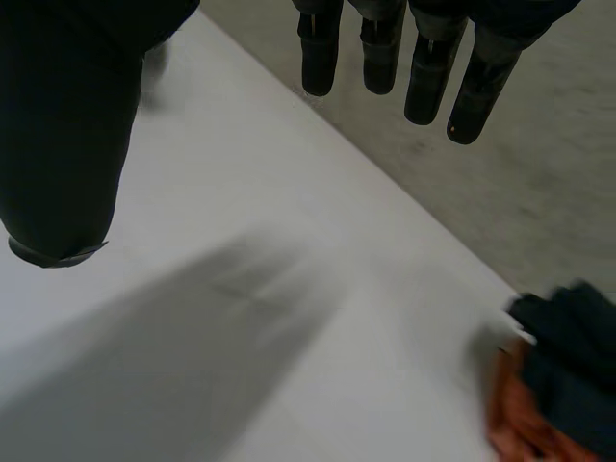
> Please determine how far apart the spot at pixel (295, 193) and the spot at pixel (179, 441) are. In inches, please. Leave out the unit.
10.8
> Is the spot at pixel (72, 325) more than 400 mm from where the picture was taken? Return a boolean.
false
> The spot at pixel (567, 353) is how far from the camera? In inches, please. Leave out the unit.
10.3
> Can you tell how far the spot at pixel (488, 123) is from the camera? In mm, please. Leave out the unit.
605
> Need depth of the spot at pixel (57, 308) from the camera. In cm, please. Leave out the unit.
17.2
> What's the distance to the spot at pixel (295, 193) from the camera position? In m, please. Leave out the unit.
0.402
